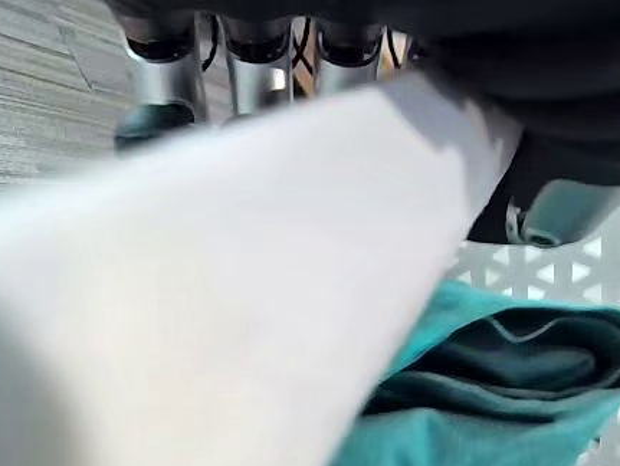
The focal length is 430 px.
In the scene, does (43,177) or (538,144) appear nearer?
(538,144)

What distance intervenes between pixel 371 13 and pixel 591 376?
0.13 metres

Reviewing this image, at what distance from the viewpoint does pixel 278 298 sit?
58mm

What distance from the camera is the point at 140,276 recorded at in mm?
52

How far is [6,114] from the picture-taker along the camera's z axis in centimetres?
77.7

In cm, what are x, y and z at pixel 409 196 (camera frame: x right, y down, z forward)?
(1.7, -0.6, 7.2)

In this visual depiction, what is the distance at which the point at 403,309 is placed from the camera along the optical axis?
0.07 m

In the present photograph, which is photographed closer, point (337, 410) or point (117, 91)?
point (337, 410)

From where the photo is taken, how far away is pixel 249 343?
0.183ft

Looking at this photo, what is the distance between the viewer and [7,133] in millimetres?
757

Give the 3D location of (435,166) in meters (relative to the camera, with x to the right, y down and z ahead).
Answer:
(0.022, -0.012, 0.075)

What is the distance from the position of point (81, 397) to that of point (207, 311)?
0.01m

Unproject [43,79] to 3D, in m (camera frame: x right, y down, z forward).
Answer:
(-0.504, -0.291, 0.879)

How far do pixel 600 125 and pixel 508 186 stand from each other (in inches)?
0.92

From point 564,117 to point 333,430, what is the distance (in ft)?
0.20

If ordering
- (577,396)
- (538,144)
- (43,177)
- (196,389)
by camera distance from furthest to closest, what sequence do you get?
(43,177) → (577,396) → (538,144) → (196,389)

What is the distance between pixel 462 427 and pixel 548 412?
2.8 centimetres

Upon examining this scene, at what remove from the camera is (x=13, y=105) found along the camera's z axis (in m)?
0.80

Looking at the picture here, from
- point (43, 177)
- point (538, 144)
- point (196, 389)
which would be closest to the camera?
point (196, 389)

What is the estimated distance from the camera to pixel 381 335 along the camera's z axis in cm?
6.8

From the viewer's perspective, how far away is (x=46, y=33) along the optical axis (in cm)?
96.7

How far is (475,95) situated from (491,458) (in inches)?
4.16
